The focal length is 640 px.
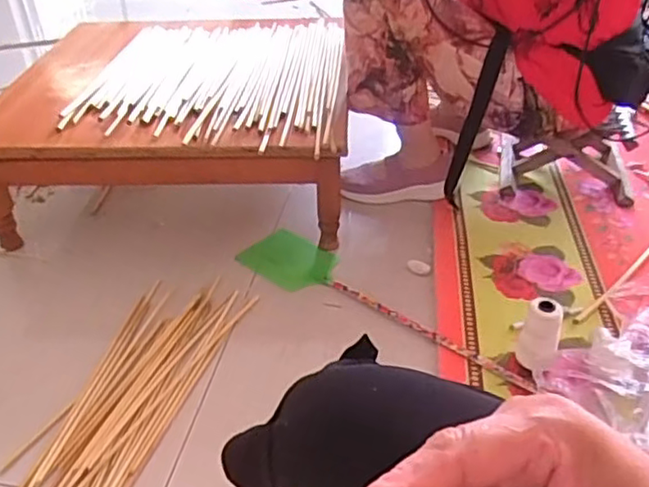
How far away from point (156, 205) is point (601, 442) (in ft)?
3.959

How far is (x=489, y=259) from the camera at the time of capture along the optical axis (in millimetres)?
1184

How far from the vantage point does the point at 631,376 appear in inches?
33.76

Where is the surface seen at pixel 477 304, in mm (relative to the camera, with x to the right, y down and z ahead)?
(259, 103, 1082)

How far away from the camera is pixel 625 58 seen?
3.679 feet

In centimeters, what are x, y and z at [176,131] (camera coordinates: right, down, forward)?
(-26.4, -20.0, 113.4)

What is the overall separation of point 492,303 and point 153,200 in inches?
28.17

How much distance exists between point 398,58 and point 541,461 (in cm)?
103.0

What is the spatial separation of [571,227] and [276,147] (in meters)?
0.619

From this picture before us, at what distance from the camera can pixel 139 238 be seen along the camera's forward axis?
4.371 feet

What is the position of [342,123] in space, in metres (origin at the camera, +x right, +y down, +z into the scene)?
(0.032, -0.220, 1.166)

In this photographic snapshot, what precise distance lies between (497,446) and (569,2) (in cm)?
105.2

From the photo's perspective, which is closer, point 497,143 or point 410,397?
point 410,397

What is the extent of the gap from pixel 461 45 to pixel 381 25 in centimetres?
14.7

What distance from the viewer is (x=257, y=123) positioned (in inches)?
45.33

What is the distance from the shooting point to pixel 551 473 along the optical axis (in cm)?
21.5

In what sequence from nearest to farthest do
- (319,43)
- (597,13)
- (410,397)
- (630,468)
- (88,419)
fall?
(630,468) → (410,397) → (88,419) → (597,13) → (319,43)

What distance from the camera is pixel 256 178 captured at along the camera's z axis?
3.697 feet

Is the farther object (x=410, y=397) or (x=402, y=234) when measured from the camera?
(x=402, y=234)

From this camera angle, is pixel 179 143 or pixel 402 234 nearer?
pixel 179 143

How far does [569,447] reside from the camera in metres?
0.214

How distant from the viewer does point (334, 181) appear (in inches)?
45.12

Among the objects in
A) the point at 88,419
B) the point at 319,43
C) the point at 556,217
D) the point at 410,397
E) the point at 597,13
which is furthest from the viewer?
the point at 319,43
